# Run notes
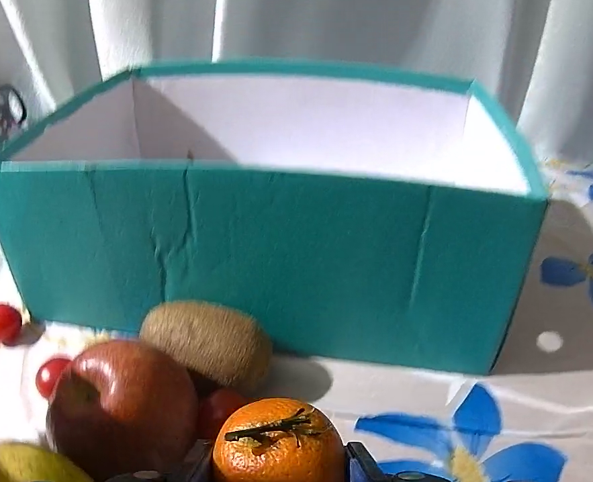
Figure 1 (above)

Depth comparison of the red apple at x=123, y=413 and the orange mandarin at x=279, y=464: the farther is the red apple.
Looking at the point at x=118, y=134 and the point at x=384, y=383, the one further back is the point at x=118, y=134.
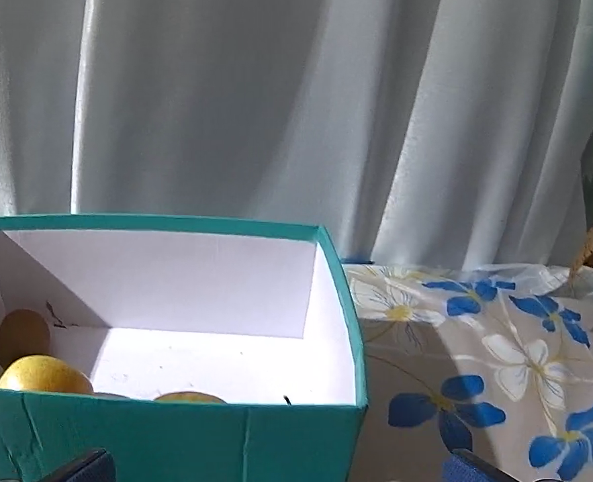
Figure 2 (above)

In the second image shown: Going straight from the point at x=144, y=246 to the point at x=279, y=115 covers 20.7 centimeters.
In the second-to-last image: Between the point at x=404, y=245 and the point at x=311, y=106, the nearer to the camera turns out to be the point at x=404, y=245.
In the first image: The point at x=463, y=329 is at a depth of 24.0 centimeters.
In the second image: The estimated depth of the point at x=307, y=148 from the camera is 53.0 centimeters.
